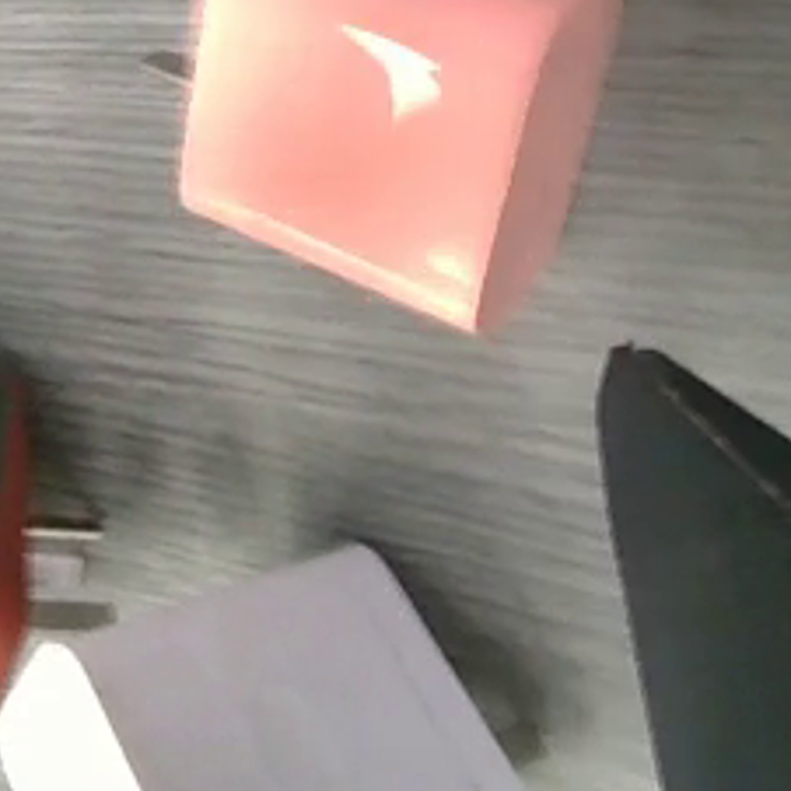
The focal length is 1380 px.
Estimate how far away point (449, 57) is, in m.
0.146
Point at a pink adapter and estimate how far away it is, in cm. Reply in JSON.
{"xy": [397, 75], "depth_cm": 15.0}
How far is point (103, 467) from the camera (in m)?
0.242
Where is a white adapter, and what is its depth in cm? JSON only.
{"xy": [264, 789], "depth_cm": 17.7}
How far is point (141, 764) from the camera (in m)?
0.172
